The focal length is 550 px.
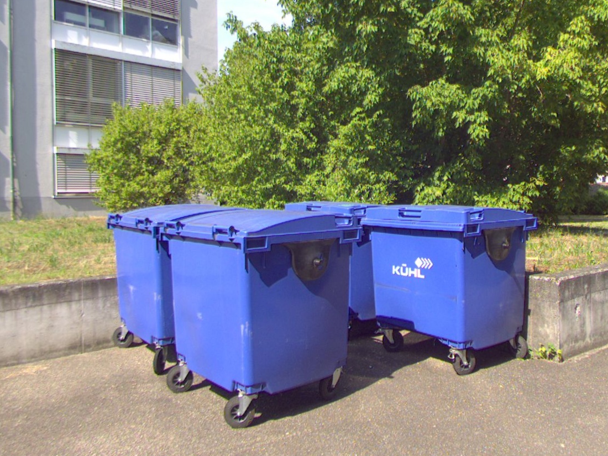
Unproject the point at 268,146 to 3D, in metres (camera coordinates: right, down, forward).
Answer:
(-0.59, -1.35, 9.41)

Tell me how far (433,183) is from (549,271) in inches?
165

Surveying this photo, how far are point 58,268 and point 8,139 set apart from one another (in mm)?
11753

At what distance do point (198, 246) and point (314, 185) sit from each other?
5.53 m

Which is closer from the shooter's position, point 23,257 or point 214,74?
point 23,257

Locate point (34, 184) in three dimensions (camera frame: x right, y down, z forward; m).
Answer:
(-7.95, -1.27, 16.72)

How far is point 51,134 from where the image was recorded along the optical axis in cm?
1707

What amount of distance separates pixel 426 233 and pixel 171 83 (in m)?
16.8

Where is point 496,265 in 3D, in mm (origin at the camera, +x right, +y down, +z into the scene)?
(1571, 296, 4418)

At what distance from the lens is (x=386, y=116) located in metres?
9.08

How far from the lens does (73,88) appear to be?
17.3m

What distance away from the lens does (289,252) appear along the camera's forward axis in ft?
11.7

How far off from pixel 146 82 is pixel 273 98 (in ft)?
36.5

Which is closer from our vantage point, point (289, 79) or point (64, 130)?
point (289, 79)

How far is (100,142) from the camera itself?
47.0 feet

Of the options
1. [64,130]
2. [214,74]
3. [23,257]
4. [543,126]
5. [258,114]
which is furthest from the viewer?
[64,130]

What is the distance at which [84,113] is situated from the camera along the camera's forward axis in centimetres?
1761

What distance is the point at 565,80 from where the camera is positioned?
778 centimetres

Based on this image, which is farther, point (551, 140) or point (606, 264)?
point (551, 140)

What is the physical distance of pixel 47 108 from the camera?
16883 millimetres

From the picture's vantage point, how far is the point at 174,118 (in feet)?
45.8

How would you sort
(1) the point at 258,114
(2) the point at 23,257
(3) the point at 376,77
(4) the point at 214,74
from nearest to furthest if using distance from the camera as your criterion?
(2) the point at 23,257 → (3) the point at 376,77 → (1) the point at 258,114 → (4) the point at 214,74

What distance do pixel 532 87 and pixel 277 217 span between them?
7.88 m
